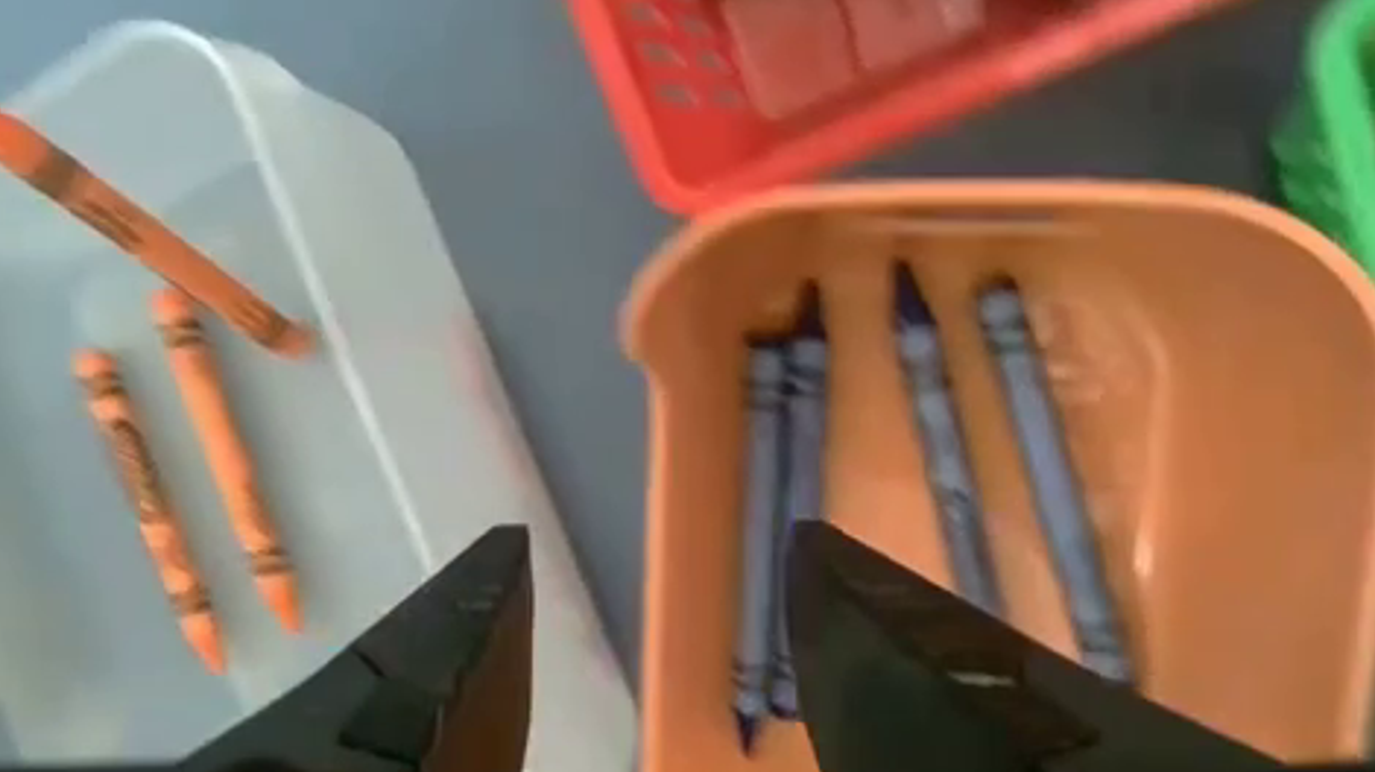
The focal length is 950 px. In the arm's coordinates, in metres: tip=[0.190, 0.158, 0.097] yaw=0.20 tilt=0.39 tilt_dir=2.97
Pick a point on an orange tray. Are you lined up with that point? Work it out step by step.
Orange tray: pixel (1288, 349)
Where the gripper would land: (790, 402)
Offset right in the image: about 0.074 m
Offset up in the image: about 0.020 m
Image right, in the arm's axes = (cos(yaw), sin(yaw)) = (cos(0.20), sin(0.20)) = (0.980, 0.199)
Image up, in the arm's axes = (-sin(yaw), cos(yaw)) = (-0.199, 0.980)
Move = offset right * image right + offset up * image up = 0.074 * (0.980, 0.199) + 0.020 * (-0.199, 0.980) = (0.069, 0.034) m
Goal = tip + move = (0.190, 0.158) + (0.069, 0.034) = (0.259, 0.192) m
Length of the move = sqrt(0.069^2 + 0.034^2) = 0.077 m
Lined up (within 0.02 m)? 0.077 >= 0.02, so no
